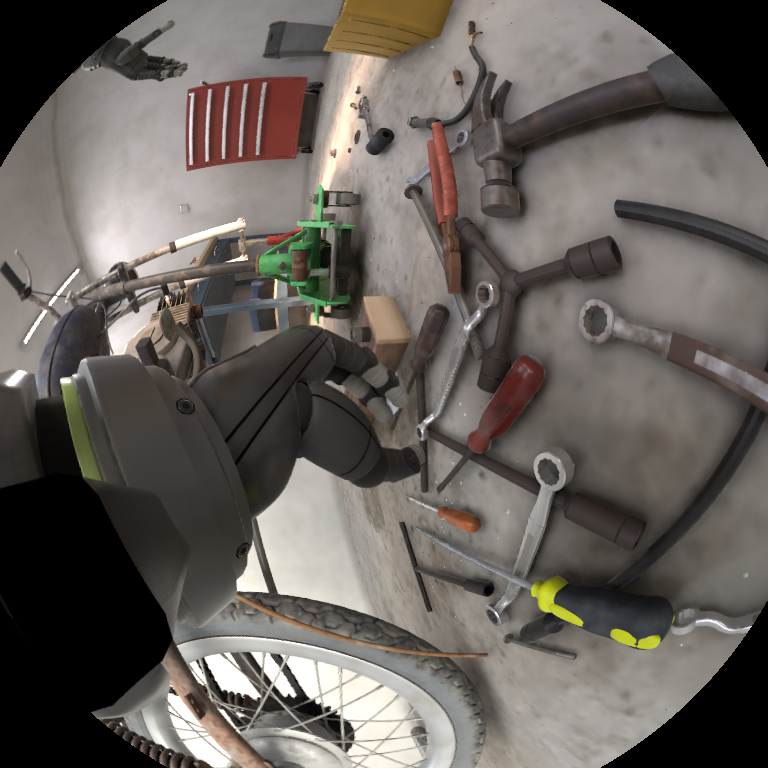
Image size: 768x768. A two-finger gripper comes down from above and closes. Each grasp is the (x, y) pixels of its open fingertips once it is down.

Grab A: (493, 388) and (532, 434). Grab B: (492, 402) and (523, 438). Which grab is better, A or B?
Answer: B

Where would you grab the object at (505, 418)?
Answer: [[485, 404], [523, 447]]

